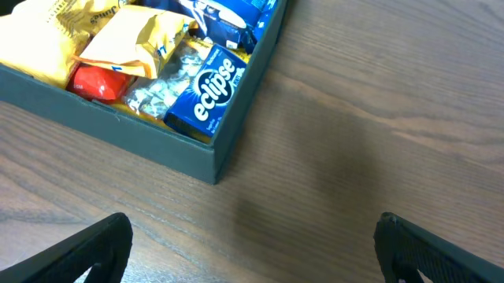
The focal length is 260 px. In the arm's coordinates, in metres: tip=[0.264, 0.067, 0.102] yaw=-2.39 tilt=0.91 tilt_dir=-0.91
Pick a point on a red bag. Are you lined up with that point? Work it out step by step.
Red bag: at (97, 82)
Going straight down, the gripper lands at: (232, 252)
Error right in the image ≈ -0.106 m
Error up in the image ≈ 0.109 m
Image right, in the arm's axes = (cos(yaw), sin(yaw)) = (cos(-2.39), sin(-2.39)) = (-0.731, -0.683)
Image up, in the arm's axes = (-sin(yaw), cos(yaw)) = (0.683, -0.731)
Move = error right × image right + error up × image up = -0.106 × (-0.731, -0.683) + 0.109 × (0.683, -0.731) = (0.152, -0.007) m
Goal = tip + move = (0.264, 0.067) + (0.152, -0.007) = (0.416, 0.060) m
Length of the move = √(0.152² + (-0.007)²) = 0.152 m
Lined up (within 0.02 m)? 0.152 ≥ 0.02, so no
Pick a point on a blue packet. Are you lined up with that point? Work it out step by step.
Blue packet: at (194, 113)
Going straight down, the gripper lands at: (232, 252)
Error right in the image ≈ -0.032 m
Error up in the image ≈ 0.081 m
Image right, in the arm's axes = (cos(yaw), sin(yaw)) = (cos(-2.39), sin(-2.39)) = (-0.731, -0.683)
Image up, in the arm's axes = (-sin(yaw), cos(yaw)) = (0.683, -0.731)
Move = error right × image right + error up × image up = -0.032 × (-0.731, -0.683) + 0.081 × (0.683, -0.731) = (0.079, -0.037) m
Goal = tip + move = (0.264, 0.067) + (0.079, -0.037) = (0.343, 0.030) m
Length of the move = √(0.079² + (-0.037)²) = 0.087 m
Lined up (within 0.02 m)? 0.087 ≥ 0.02, so no
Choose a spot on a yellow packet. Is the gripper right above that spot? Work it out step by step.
Yellow packet: at (131, 46)
Going straight down, the gripper lands at: (232, 252)
Error right in the image ≈ -0.077 m
Error up in the image ≈ 0.121 m
Image right, in the arm's axes = (cos(yaw), sin(yaw)) = (cos(-2.39), sin(-2.39)) = (-0.731, -0.683)
Image up, in the arm's axes = (-sin(yaw), cos(yaw)) = (0.683, -0.731)
Move = error right × image right + error up × image up = -0.077 × (-0.731, -0.683) + 0.121 × (0.683, -0.731) = (0.139, -0.036) m
Goal = tip + move = (0.264, 0.067) + (0.139, -0.036) = (0.403, 0.031) m
Length of the move = √(0.139² + (-0.036)²) = 0.144 m
Lined up (within 0.02 m)? 0.144 ≥ 0.02, so no
